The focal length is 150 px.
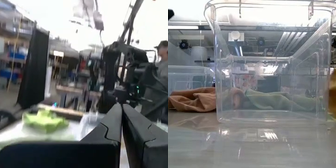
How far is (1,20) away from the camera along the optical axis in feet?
15.871

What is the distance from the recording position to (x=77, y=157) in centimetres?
3.5

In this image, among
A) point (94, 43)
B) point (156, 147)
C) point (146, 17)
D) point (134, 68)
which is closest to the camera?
point (156, 147)

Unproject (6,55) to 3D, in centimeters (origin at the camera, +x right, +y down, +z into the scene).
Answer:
(-233.9, -86.4, 505.3)

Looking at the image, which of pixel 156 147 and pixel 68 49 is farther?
pixel 68 49

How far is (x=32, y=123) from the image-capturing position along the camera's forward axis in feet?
2.121

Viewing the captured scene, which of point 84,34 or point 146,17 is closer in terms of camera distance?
point 146,17

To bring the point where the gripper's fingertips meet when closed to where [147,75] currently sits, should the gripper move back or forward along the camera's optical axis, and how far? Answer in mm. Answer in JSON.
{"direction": "forward", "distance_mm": 394}

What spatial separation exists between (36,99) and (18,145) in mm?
3900

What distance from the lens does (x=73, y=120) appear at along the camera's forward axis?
0.800m

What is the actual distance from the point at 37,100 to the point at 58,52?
187.4cm

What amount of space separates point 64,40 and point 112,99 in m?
4.459

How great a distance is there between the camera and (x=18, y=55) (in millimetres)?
5092

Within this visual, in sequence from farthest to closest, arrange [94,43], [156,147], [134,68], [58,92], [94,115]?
[94,43], [58,92], [134,68], [94,115], [156,147]

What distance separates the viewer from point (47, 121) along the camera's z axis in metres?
0.640

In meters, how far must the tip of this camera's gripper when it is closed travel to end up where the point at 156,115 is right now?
0.761

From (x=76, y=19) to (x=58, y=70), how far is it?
5.547 feet

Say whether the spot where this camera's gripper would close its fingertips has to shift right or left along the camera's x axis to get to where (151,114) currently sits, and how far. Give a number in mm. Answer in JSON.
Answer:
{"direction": "right", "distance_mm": 328}

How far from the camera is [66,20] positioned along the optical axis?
482.2cm

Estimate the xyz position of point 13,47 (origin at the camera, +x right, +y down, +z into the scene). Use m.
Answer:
(-2.120, -1.111, 5.039)

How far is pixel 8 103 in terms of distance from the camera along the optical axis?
155.02 inches

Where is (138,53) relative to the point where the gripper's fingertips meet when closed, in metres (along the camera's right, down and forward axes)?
(0.179, -0.134, 0.441)

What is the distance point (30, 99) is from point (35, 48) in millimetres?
1179

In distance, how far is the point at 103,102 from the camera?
75.7 centimetres

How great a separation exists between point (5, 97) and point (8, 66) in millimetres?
1202

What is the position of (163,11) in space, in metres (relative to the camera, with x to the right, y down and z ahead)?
(1.778, -1.647, 3.167)

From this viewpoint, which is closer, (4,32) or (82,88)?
(82,88)
